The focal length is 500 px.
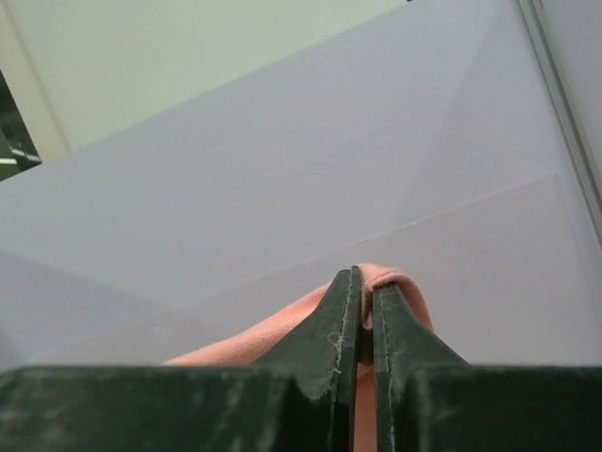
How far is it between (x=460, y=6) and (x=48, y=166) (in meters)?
0.820

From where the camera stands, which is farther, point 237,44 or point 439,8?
point 237,44

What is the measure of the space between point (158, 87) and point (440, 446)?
3.694 feet

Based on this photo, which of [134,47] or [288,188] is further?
[134,47]

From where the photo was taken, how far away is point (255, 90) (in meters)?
0.915

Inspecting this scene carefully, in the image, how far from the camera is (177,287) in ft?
3.262

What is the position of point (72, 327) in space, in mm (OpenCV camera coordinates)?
(-445, 202, 1056)

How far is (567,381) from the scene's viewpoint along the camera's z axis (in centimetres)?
3.1

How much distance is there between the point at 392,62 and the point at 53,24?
0.724m

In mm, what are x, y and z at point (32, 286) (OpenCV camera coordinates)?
(-524, 120, 1067)

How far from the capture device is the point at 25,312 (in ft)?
3.536

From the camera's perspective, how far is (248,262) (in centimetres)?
95.5

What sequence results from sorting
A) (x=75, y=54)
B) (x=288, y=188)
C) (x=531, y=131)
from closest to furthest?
(x=531, y=131)
(x=288, y=188)
(x=75, y=54)

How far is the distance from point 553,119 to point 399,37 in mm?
301

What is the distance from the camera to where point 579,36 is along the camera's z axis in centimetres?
69.2

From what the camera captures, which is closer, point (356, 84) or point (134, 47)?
point (356, 84)

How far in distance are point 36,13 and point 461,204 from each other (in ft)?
3.129

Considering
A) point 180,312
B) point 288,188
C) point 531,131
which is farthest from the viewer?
point 180,312

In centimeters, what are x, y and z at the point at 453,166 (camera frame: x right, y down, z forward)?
(26.9, -10.4, 84.5)

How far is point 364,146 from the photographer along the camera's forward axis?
34.61 inches

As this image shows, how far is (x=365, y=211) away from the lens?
89.2cm

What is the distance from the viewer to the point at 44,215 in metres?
1.043

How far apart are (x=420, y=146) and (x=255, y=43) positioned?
16.04 inches
